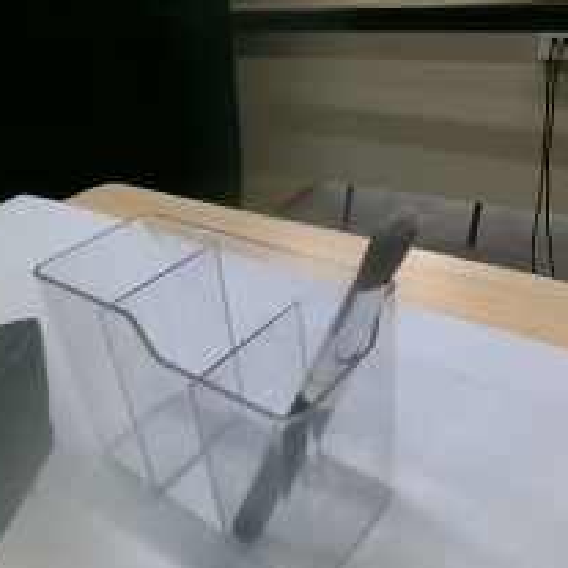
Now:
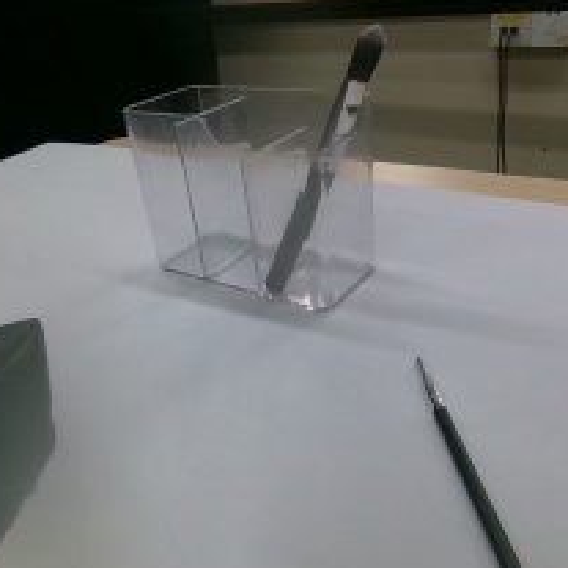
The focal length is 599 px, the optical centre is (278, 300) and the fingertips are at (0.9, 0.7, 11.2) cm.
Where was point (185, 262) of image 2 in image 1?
[127, 454]
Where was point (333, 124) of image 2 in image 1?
[336, 341]
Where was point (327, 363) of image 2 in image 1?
out of view
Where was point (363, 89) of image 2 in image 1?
[381, 298]
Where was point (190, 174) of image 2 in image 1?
[125, 376]
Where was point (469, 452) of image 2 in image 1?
out of view
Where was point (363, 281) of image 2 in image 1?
[373, 524]
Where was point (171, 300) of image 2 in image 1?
[109, 528]
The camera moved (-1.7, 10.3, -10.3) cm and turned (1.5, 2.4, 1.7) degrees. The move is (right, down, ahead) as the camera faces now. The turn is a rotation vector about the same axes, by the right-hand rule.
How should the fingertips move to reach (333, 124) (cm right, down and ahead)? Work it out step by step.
Same point in image 1: (336, 341)
Lens distortion: small
Corrected for the turn = (336, 341) rotated by (-1.5, -2.4, -1.7) degrees = (312, 355)
Parallax in y = 355 - 124 = 231 px
Pixels from centre = 355 - 300 = 55 px
Depth = (focal length · move down - pixels from centre · move ahead) / parallax = (599 · 10.3 - 55 · (-10.3)) / 231 = (6169.7 - (-566.5)) / 231 = 6736.2 / 231 = 29.2 cm
Right of the camera = (x - centre x) · depth / focal length = (333 - 278) · 29.2 / 599 = 2.7 cm
Down from the camera = (y - centre y) · depth / focal length = (124 - 300) · 29.2 / 599 = -8.6 cm
Offset = (right, down, depth) - fingertips = (2.7, -8.6, 29.2) - (0.9, 0.7, 11.2) = (1.8, -9.3, 18.0) cm
Between the fingers? no
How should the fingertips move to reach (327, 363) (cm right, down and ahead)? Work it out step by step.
Same point in image 1: out of view, so can't triangulate
Depth ≈ 27.6 cm
Right of the camera = (x - centre x) · depth / focal length = (327 - 278) · 27.6 / 599 = 2.3 cm
Down from the camera = (y - centre y) · depth / focal length = (363 - 300) · 27.6 / 599 = 2.9 cm
Offset = (right, down, depth) - fingertips = (2.3, 2.9, 27.6) - (0.9, 0.7, 11.2) = (1.4, 2.2, 16.4) cm
Between the fingers? no
